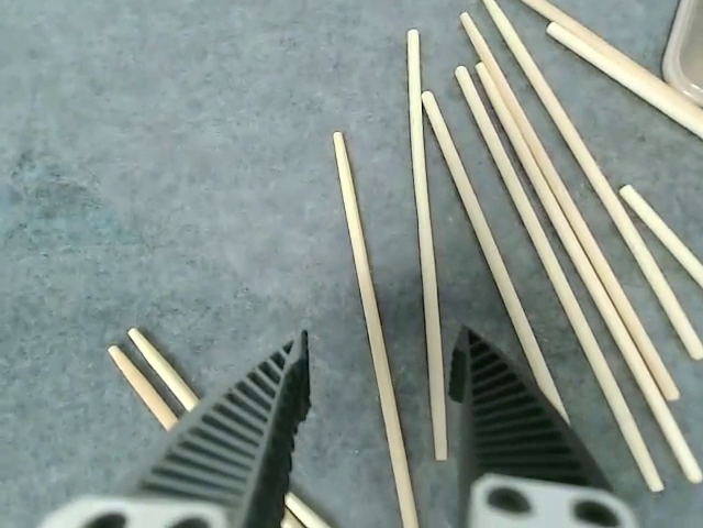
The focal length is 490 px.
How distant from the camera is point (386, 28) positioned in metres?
0.25

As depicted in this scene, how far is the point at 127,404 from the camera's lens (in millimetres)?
202

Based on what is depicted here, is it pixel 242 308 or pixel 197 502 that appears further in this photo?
pixel 242 308

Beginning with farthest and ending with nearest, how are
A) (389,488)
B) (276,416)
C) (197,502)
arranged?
1. (389,488)
2. (276,416)
3. (197,502)

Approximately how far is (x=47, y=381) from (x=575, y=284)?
22.3 centimetres

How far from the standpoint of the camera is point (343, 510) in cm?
18.8

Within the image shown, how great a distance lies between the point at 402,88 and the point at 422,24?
0.04 m

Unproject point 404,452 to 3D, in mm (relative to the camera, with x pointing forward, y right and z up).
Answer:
(193, 22, -73)

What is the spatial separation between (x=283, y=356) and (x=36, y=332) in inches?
5.89

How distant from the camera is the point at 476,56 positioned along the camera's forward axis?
0.24 metres

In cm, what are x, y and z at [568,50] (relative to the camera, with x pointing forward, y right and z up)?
(23.9, 10.5, 10.3)

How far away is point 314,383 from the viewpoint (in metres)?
0.20

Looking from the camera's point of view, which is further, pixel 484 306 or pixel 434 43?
pixel 434 43

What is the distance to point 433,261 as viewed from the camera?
0.695 feet

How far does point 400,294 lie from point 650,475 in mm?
115

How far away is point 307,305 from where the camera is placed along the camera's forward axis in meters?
0.21

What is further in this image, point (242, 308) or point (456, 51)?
point (456, 51)

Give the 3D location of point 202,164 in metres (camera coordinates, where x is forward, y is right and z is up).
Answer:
(0.230, -0.068, 0.046)

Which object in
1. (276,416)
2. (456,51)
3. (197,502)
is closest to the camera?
(197,502)

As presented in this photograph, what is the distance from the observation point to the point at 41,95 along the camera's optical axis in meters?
0.24

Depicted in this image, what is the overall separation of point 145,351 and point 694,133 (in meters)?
0.26

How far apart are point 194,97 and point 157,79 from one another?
0.02 m

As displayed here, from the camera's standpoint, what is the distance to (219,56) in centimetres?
24.5
